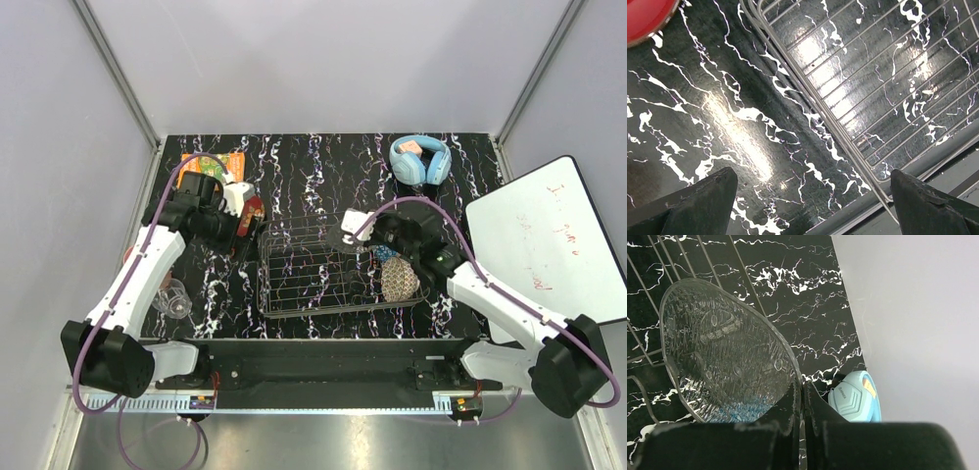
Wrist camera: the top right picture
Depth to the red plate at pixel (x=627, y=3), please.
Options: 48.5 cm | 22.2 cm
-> 22.2 cm
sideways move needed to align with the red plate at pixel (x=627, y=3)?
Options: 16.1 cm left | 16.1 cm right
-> 16.1 cm left
